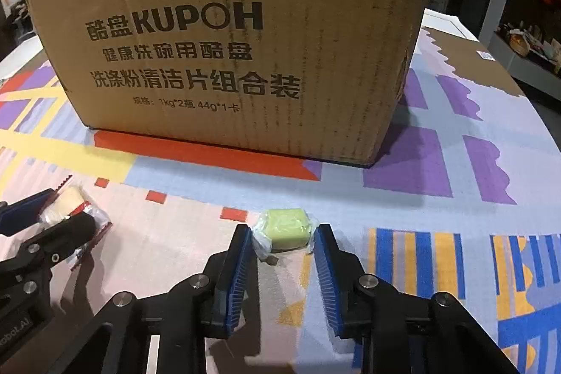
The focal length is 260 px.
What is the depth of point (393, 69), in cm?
9.5
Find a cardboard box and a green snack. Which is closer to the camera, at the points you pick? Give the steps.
Cardboard box: at (249, 9), depth ~ 8.7 cm
Green snack: at (287, 226), depth ~ 11.7 cm
Comparison: 8.7 < 11.7
Closer to the camera: cardboard box
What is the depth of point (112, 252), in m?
0.12
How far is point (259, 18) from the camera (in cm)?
8.9
